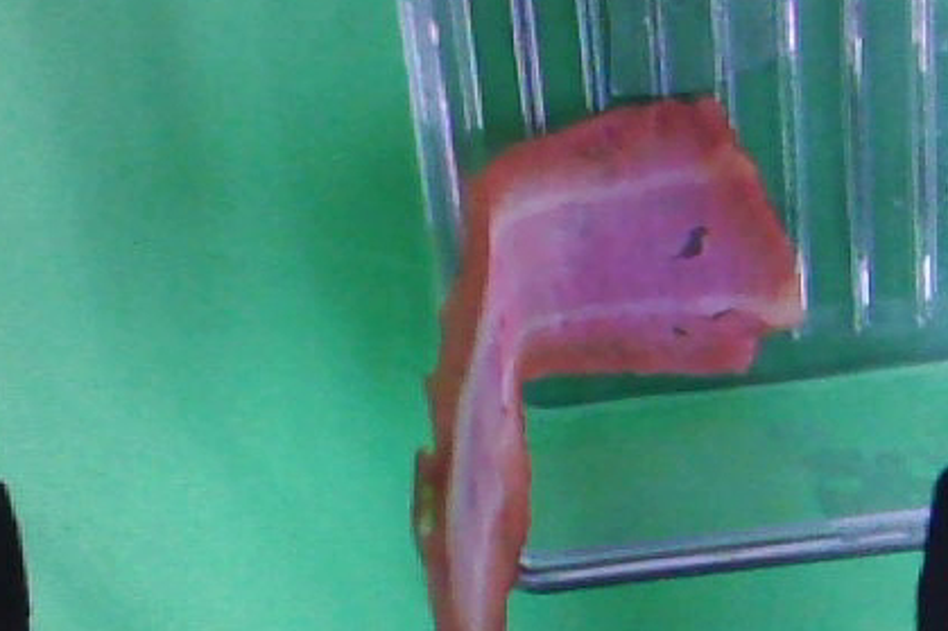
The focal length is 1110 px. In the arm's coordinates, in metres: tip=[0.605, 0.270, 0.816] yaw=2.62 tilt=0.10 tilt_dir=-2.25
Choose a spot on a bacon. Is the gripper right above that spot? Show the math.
Bacon: at (591, 335)
Spot straight below the gripper: (472, 553)
Error right in the picture ≈ 0.023 m
Error up in the picture ≈ -0.003 m
Picture right, in the arm's axes = (cos(yaw), sin(yaw)) = (cos(2.62), sin(2.62)) = (-0.867, 0.498)
Picture up, in the arm's axes = (-sin(yaw), cos(yaw)) = (-0.498, -0.867)
Move = error right * picture right + error up * picture up = 0.023 * (-0.867, 0.498) + (-0.003) * (-0.498, -0.867) = (-0.018, 0.014) m
Target = tip + move = (0.605, 0.270) + (-0.018, 0.014) = (0.587, 0.284) m
Length of the move = sqrt((-0.018)^2 + 0.014^2) = 0.023 m
Lined up (within 0.02 m)? 0.023 >= 0.02, so no
